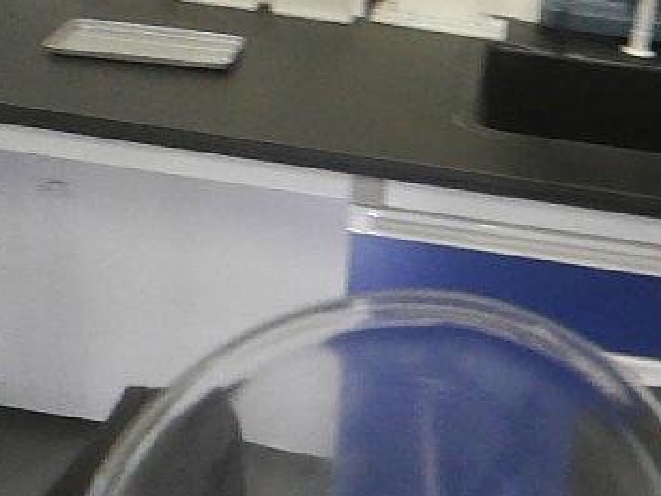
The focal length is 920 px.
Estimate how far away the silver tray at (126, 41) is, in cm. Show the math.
Real size ≈ 24.0 cm
Endpoints: (52, 34), (238, 52)
Size in pixels = √((238 − 52)² + (52 − 34)²) = 187 px
Distance from the camera = focal length × real size ÷ size in pixels = 920 × 24.0 ÷ 187 = 118.1 cm
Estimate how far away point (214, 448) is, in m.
0.11
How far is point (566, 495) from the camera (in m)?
0.11
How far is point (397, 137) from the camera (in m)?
1.05
